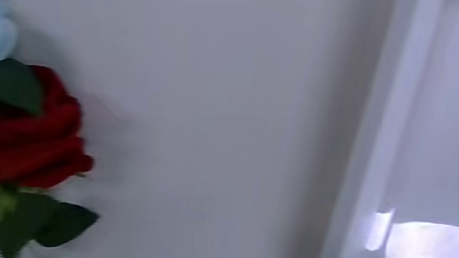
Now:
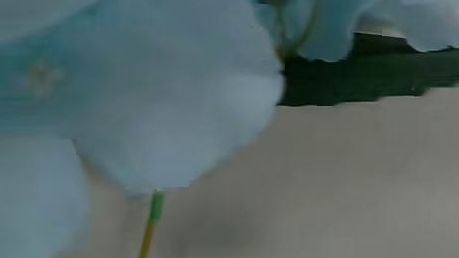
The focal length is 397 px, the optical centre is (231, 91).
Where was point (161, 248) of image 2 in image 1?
out of view
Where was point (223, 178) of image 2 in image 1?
out of view
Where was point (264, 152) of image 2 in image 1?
out of view
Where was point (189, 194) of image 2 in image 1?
out of view
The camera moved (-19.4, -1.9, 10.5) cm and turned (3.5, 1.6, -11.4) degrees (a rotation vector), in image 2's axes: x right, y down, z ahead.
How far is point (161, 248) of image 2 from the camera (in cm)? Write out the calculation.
Same point in image 1: out of view, so can't triangulate
Depth by eye ≈ 17.3 cm
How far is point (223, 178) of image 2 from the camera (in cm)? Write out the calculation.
Same point in image 1: out of view, so can't triangulate
Depth by eye ≈ 16.5 cm
